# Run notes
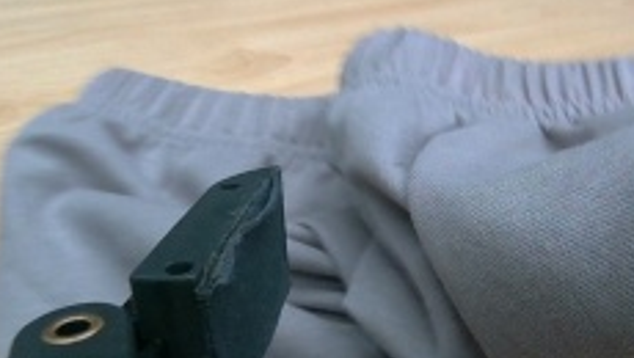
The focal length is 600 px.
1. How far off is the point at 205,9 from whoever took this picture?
13.8 inches
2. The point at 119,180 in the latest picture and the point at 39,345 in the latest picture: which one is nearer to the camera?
the point at 39,345 in the latest picture
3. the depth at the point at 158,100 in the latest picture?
10.5 inches
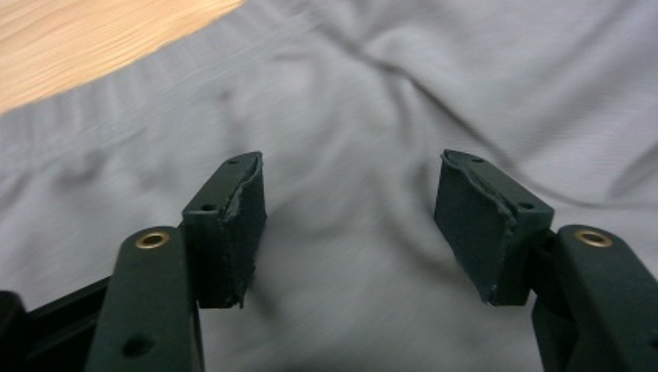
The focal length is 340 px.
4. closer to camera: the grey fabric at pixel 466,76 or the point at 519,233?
the point at 519,233
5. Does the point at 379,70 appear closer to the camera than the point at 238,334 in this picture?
nope
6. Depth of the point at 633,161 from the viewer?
4.7 inches
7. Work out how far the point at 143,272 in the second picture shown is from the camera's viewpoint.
2.5 inches
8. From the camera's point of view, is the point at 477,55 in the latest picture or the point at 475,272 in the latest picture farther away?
the point at 477,55 in the latest picture
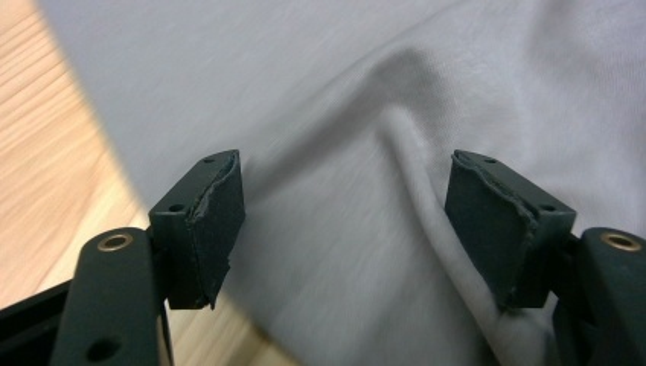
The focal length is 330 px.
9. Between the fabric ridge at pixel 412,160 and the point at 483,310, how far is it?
1.8 inches
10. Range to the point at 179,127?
4.4 inches
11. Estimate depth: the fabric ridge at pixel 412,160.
4.1 inches
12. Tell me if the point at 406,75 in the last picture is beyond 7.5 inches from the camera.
nope
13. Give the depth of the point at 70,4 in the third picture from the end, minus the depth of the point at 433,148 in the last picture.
9.2 inches
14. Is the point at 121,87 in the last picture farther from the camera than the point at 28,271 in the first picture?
nope
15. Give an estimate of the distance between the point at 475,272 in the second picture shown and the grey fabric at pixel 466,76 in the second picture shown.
3.4 inches
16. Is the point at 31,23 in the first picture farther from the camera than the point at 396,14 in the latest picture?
yep
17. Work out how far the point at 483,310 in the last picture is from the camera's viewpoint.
3.4 inches
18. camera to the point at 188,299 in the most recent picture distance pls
2.9 inches
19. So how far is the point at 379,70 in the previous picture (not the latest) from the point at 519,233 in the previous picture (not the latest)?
3.7 inches
